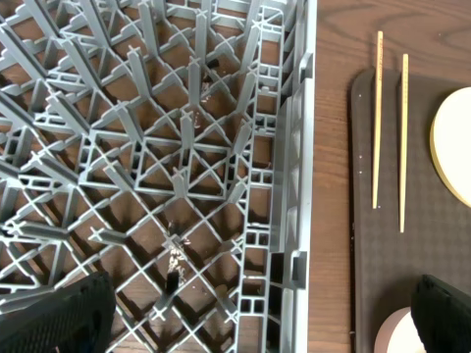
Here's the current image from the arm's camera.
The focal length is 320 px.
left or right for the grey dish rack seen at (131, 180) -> left
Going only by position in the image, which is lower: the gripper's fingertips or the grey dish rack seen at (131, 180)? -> the gripper's fingertips
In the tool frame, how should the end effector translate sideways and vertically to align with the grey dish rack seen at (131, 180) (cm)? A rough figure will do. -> left by 13, then down by 7
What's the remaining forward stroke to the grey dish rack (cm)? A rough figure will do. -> 20
